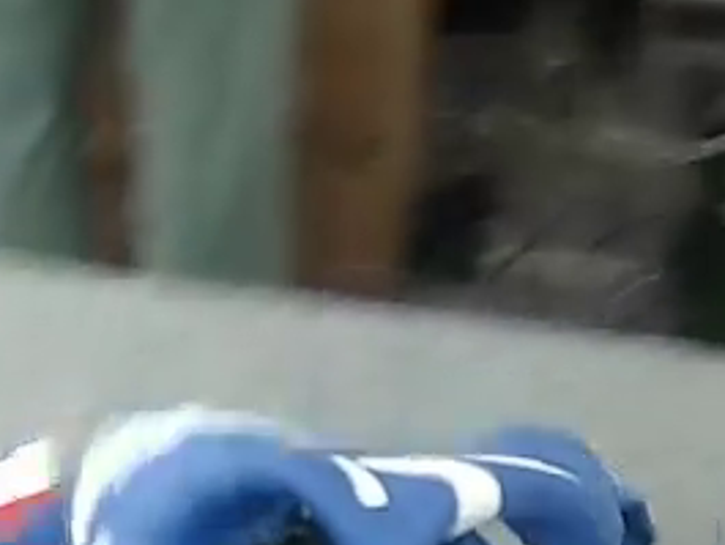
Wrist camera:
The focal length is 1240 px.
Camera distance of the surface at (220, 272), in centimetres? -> 116.1 centimetres.
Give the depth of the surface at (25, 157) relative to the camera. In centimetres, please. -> 111.6 centimetres or so.
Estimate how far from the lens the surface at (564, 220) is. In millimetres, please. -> It's roughly 1572 millimetres from the lens.
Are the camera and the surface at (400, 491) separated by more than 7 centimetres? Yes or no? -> Yes.
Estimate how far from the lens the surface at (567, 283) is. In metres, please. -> Depth: 1.503 metres.
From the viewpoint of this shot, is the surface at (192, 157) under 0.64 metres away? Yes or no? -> No.
